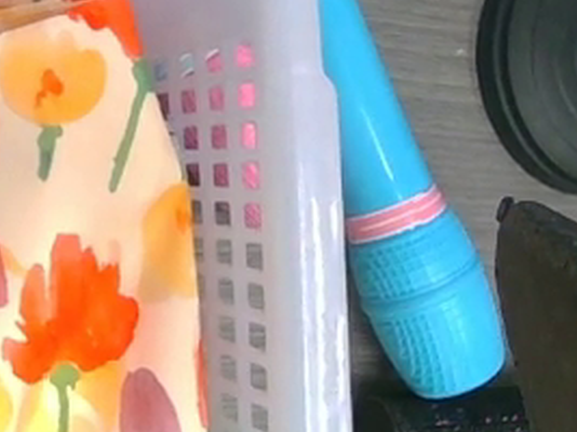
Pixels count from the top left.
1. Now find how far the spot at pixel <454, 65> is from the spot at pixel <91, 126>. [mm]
186
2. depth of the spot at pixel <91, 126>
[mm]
228
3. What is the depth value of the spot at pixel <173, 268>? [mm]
250
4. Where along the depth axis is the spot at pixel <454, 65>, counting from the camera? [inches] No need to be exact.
15
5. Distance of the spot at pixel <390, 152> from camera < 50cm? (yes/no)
yes
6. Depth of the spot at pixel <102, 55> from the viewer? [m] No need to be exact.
0.23
